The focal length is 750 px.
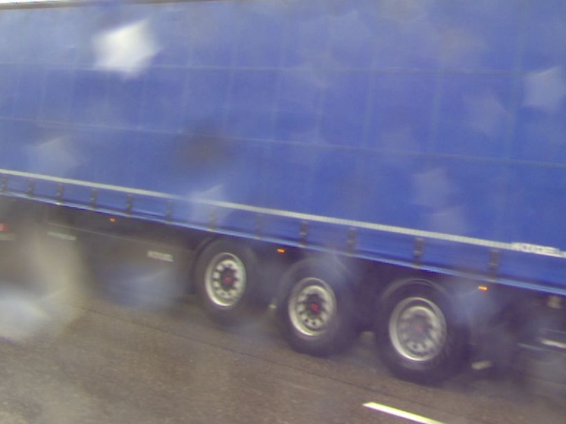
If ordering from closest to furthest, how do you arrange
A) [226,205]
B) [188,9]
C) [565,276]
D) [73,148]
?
[565,276] → [226,205] → [188,9] → [73,148]

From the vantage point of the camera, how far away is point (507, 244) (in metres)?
6.54

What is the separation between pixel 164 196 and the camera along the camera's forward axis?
31.2 ft

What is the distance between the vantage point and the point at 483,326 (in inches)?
267

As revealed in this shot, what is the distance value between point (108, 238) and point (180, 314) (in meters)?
1.32

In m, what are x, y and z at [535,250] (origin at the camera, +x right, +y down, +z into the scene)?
(2.23, 0.33, 6.37)

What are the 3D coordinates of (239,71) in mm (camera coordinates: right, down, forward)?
(-482, -1572, 8904)

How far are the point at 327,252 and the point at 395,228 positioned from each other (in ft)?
2.82

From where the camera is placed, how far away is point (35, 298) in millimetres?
9407

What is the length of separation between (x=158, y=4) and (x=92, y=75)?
4.64 ft

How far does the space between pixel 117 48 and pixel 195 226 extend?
2.83 meters

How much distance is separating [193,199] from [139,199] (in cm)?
95

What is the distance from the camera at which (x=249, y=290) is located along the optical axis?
8.65 meters

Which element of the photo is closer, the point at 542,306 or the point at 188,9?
the point at 542,306

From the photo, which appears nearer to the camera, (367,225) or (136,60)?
(367,225)

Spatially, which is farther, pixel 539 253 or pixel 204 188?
pixel 204 188

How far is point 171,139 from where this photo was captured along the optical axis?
9.54m

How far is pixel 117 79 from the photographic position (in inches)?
403

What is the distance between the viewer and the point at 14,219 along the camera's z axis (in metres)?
11.5

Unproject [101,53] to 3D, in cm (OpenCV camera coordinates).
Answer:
(-237, -203, 1050)

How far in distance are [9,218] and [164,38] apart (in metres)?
3.63

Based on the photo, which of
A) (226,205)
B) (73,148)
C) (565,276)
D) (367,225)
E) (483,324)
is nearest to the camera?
(565,276)

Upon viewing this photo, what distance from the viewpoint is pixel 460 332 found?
6.90 meters
